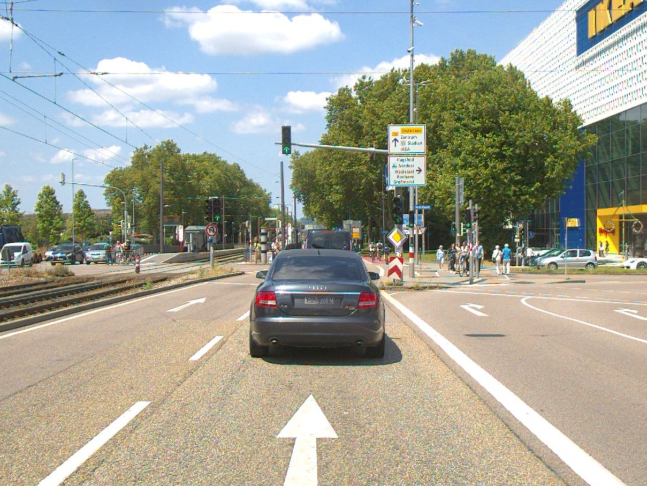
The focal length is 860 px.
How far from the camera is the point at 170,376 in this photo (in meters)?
9.85

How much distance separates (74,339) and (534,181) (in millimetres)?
66513

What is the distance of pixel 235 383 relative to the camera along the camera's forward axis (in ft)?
31.7

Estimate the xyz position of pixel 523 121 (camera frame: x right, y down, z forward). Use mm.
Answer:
(17380, -10056, 74619)

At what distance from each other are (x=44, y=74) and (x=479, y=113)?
193 ft

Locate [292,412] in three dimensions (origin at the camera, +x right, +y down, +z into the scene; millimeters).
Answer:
(-282, 1460, 7831)

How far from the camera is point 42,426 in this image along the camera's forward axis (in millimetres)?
7195

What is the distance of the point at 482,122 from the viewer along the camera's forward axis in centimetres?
7614

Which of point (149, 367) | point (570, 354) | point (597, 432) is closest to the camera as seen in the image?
point (597, 432)

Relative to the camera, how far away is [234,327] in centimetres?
1560

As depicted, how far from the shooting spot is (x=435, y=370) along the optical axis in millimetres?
10574

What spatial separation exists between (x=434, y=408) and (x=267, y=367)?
3.06 meters

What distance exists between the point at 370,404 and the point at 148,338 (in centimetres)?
636

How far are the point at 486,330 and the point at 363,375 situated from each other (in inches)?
236

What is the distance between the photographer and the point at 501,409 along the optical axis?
8.07 meters

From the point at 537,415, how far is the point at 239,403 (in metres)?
2.79

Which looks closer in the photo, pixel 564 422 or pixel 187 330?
pixel 564 422

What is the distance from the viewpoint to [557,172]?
2944 inches

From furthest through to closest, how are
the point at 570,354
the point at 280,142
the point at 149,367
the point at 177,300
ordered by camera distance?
the point at 280,142, the point at 177,300, the point at 570,354, the point at 149,367

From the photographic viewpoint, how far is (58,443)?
6.66 metres

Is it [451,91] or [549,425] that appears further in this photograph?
[451,91]

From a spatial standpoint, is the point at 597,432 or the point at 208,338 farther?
the point at 208,338

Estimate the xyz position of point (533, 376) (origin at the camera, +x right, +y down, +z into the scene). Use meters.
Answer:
(2.46, 1.49, 10.05)
